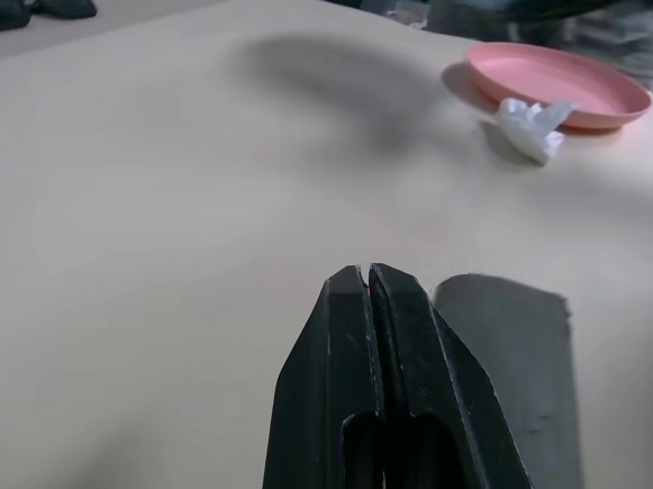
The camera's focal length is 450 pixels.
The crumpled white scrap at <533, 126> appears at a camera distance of 35.9 centimeters.
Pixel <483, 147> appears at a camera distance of 35.9 centimeters.
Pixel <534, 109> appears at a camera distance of 37.3 centimeters.
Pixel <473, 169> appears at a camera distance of 33.1 centimeters.
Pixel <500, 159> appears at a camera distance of 34.9 centimeters.
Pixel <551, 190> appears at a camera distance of 32.2 centimeters.
